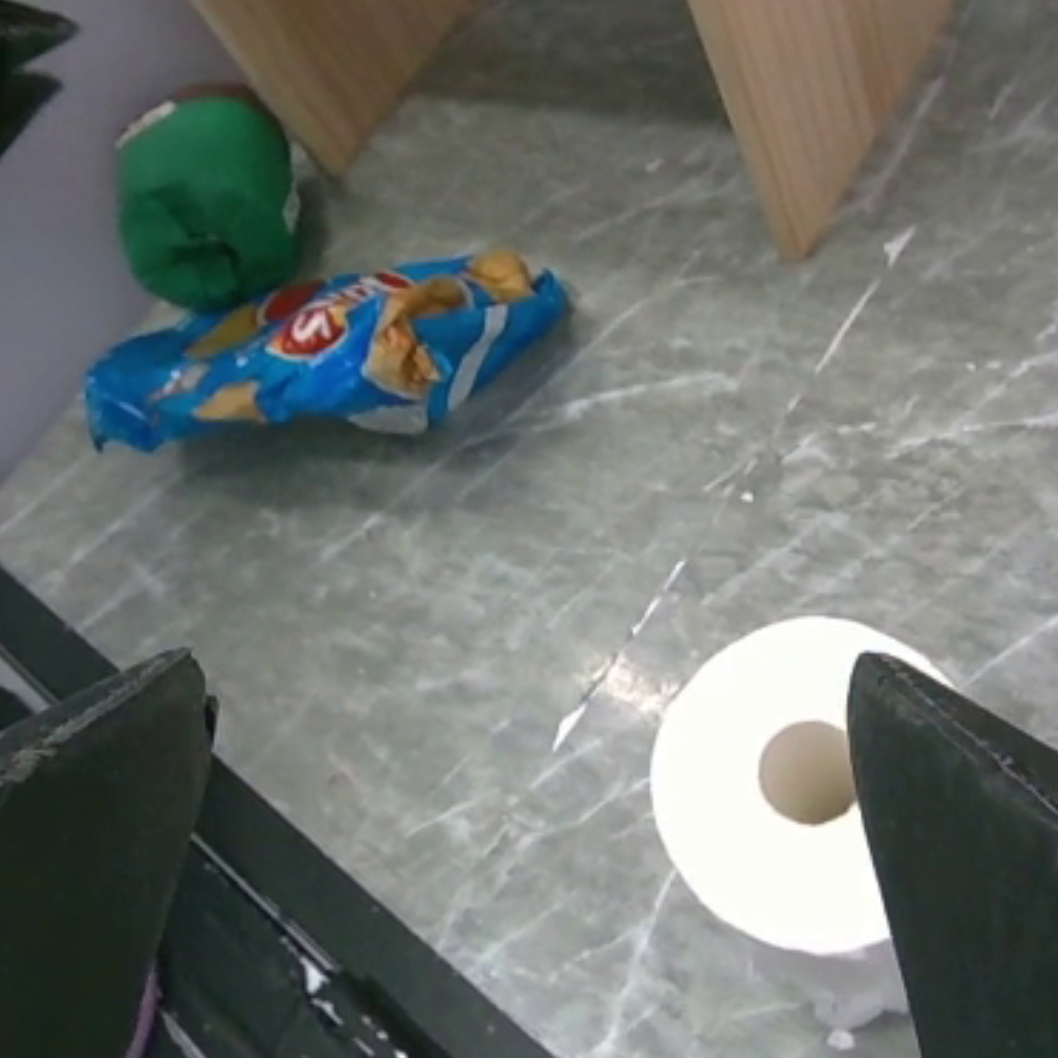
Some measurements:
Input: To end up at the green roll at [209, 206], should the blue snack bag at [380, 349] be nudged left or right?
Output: left
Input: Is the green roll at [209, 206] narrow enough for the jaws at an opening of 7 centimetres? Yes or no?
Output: no
